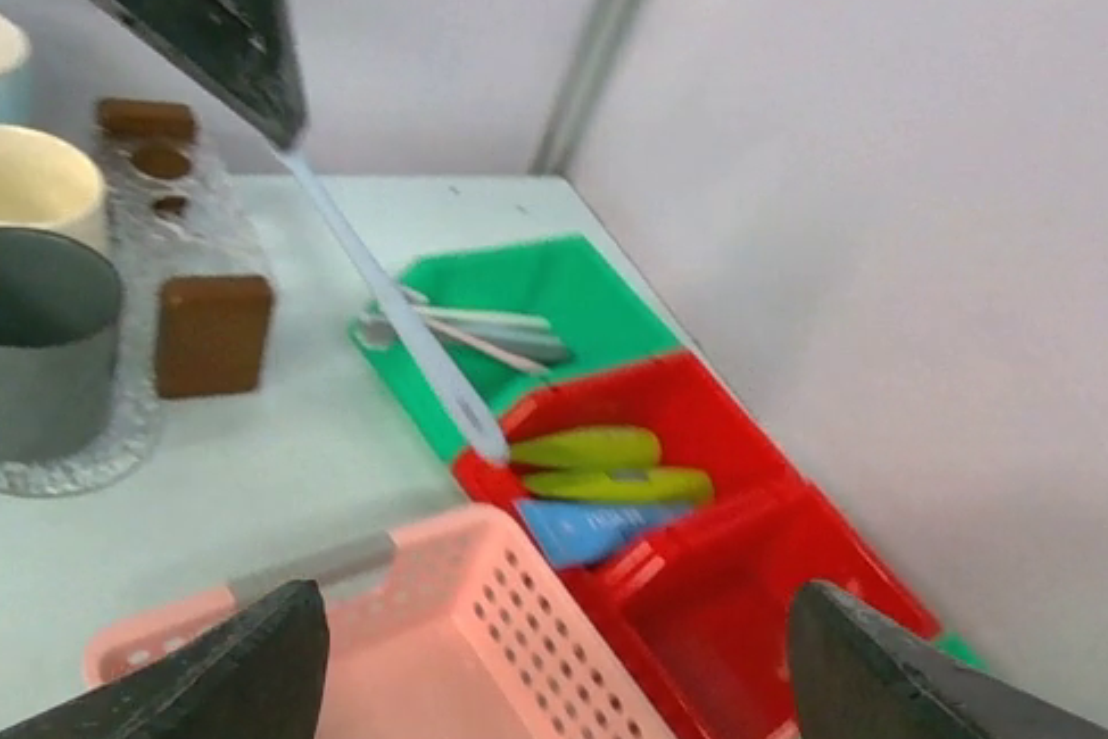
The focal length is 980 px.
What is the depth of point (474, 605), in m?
0.523
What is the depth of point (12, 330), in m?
0.514
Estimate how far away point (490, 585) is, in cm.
50.8
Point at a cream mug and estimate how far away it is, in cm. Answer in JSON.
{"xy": [3, 176], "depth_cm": 54.0}
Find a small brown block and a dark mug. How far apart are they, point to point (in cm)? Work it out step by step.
Small brown block: at (217, 310), depth: about 53.2 cm
Dark mug: at (14, 321), depth: about 51.1 cm
Gap in the image plane: about 10.0 cm
Depth gap = 53.2 - 51.1 = 2.1 cm
Total distance = sqrt(gap in the image plane^2 + depth gap^2) = sqrt(10.0^2 + 2.1^2) = 10.2 cm
